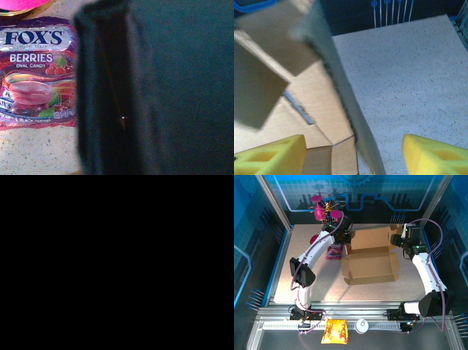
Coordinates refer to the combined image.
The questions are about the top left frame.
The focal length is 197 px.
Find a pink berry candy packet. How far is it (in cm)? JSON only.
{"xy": [31, 73], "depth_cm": 25.2}
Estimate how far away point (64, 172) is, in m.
0.29
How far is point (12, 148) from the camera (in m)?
0.28
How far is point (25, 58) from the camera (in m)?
0.25
